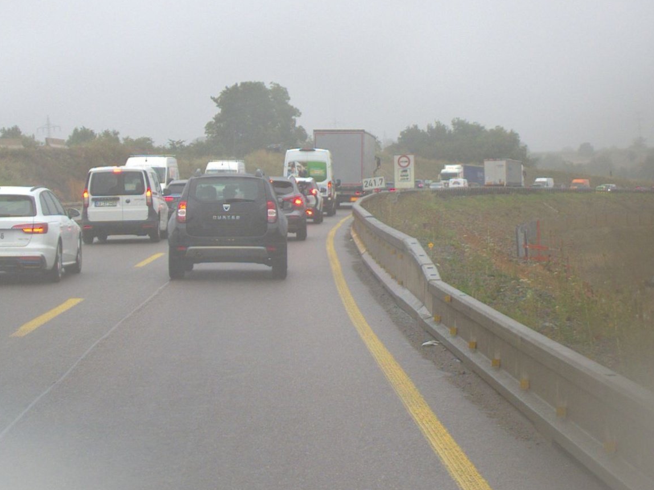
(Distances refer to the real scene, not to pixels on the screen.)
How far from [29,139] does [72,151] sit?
62 centimetres

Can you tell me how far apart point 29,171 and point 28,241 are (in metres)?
0.96

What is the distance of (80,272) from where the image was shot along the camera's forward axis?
27.2m

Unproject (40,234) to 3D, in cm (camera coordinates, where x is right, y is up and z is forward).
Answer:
(-399, 14, 2703)

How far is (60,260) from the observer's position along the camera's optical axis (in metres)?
27.2

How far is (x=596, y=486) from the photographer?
9702 millimetres

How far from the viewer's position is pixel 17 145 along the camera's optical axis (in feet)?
88.8

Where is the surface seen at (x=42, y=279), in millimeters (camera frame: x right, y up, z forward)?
(-3961, -479, 27037)

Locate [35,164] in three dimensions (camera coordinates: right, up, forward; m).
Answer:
(-4.08, 1.13, 27.11)

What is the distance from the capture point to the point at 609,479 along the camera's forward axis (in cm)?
959

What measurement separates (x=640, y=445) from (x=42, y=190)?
18.9 meters

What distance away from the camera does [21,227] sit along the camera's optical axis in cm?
2702

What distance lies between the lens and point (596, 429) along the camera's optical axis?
979 cm

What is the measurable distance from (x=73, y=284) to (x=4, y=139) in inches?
90.1

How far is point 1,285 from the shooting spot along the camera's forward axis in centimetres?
2702

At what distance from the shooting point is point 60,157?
89.1 ft
